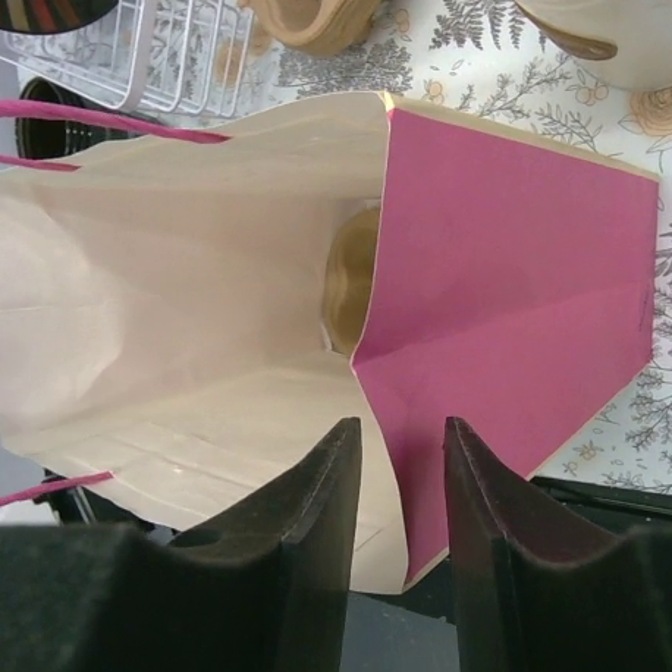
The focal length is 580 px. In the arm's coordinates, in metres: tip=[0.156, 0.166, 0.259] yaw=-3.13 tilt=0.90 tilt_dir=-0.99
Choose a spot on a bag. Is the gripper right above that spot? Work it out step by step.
Bag: at (147, 270)
Going straight down, the gripper lands at: (633, 338)
Error right in the image ~ -0.197 m
Error up in the image ~ 0.041 m
Image right, in the arm's axes = (cos(yaw), sin(yaw)) = (cos(-3.13), sin(-3.13)) = (-1.000, -0.012)
Image up, in the arm's axes = (-sin(yaw), cos(yaw)) = (0.012, -1.000)
Move = error right * image right + error up * image up = -0.197 * (-1.000, -0.012) + 0.041 * (0.012, -1.000) = (0.197, -0.039) m
New position = tip + move = (0.156, 0.166) + (0.197, -0.039) = (0.353, 0.127) m
Length of the move = sqrt(0.197**2 + (-0.039)**2) = 0.201 m
Lined up (within 0.02 m)? 0.201 >= 0.02, so no
